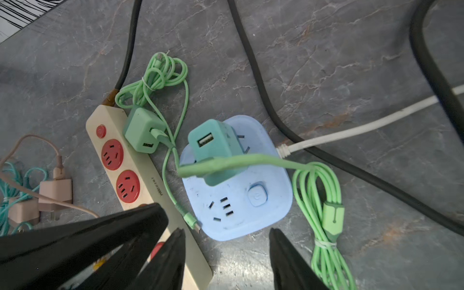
> How far must the fingertips go to be at the beige power strip at column 107, row 120?
It's 8.3 in.
> For the TCP to reach the teal adapter at column 144, row 128, what translation is needed in the TCP frame?
3.7 in to the left, 0.8 in up and 4.3 in forward in the hand's frame.
